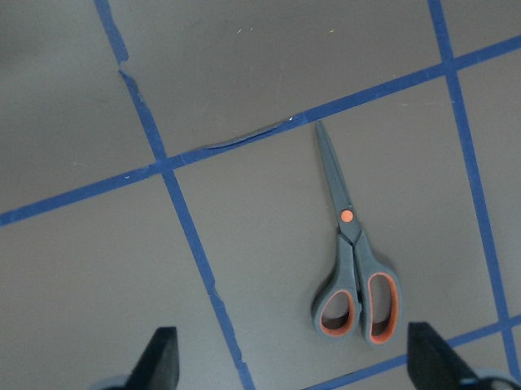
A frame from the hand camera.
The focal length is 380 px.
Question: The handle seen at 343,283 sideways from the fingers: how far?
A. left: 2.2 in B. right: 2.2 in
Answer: B.

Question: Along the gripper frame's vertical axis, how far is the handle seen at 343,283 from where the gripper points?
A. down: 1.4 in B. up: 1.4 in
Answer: A.

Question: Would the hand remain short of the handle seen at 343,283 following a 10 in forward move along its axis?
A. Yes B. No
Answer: B.

